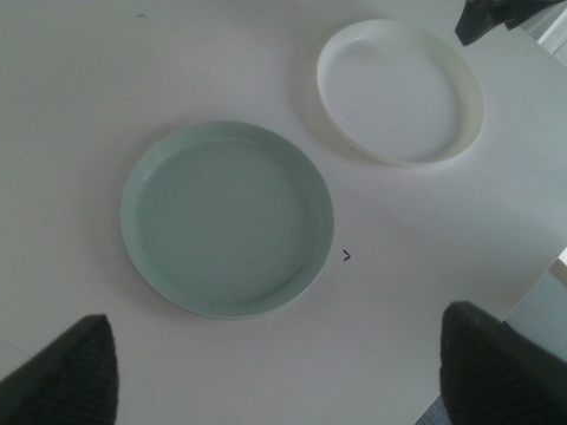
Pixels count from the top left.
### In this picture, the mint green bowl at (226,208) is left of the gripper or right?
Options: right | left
left

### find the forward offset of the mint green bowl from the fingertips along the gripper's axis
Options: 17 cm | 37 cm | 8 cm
37 cm

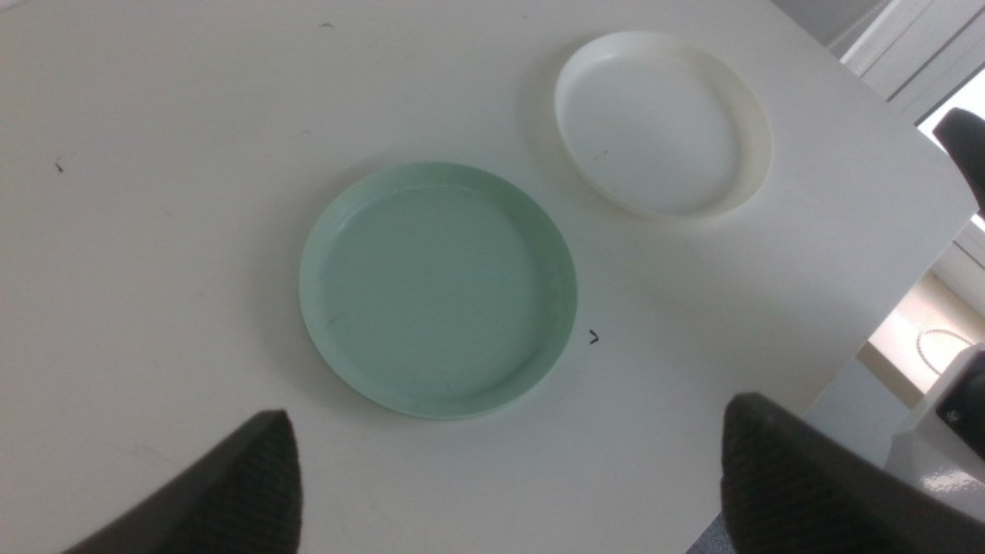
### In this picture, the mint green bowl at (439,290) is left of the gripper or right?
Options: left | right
left

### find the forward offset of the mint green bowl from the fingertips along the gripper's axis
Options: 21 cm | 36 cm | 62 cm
36 cm

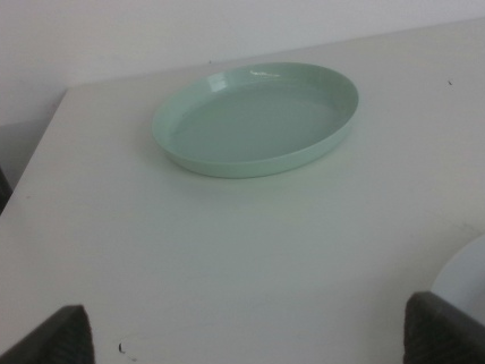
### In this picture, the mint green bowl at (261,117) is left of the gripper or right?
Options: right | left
right

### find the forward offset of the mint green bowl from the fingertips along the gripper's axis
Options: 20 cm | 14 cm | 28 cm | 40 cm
40 cm

